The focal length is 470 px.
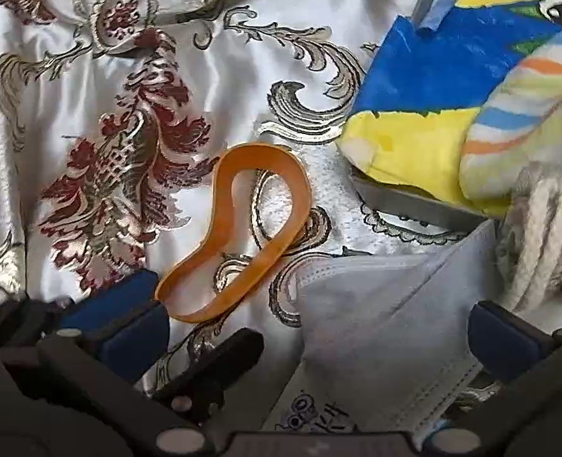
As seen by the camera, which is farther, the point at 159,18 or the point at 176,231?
the point at 159,18

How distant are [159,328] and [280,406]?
0.265ft

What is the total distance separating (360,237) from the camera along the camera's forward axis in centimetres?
23.3

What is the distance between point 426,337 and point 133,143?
17.9 centimetres

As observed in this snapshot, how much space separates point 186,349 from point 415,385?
0.107 metres

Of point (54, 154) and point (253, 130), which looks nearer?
point (253, 130)

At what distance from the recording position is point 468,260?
0.156 m

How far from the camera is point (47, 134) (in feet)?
1.028

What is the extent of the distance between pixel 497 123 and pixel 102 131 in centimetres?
25.1

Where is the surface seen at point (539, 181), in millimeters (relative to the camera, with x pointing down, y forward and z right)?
(-13, 127, 78)

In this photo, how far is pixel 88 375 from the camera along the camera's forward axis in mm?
75

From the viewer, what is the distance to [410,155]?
21.5 centimetres

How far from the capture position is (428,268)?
0.516 ft

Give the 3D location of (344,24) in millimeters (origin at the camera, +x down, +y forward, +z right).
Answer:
(-146, 311, 44)

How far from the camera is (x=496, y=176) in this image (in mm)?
189

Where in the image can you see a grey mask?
(377,322)

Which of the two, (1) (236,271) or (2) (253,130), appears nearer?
(1) (236,271)

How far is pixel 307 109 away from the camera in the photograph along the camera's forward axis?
27.1 cm
